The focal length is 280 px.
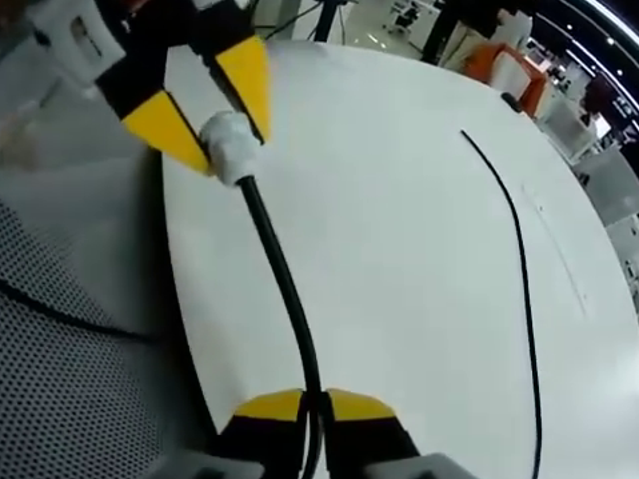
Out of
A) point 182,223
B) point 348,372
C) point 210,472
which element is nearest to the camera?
point 210,472

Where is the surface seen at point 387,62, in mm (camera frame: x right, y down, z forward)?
(156, -417, 550)

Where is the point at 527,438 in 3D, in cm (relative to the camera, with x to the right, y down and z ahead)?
(23.8, 21.5, 19.0)

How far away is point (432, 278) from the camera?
0.261 m

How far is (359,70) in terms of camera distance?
0.472 meters

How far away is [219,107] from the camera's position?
0.312 m

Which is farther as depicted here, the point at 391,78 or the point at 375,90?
the point at 391,78

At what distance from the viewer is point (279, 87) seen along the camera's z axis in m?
0.367

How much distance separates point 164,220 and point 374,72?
476mm

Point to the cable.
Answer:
(279, 266)

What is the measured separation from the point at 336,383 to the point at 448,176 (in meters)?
0.309

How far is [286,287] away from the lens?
0.108 m

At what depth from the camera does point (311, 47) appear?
0.488m

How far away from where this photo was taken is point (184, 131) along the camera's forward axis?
0.097 meters

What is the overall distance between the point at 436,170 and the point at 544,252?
23.7 centimetres

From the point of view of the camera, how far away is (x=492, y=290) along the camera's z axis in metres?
0.277

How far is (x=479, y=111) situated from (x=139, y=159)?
707 mm

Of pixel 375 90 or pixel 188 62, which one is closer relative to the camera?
pixel 188 62
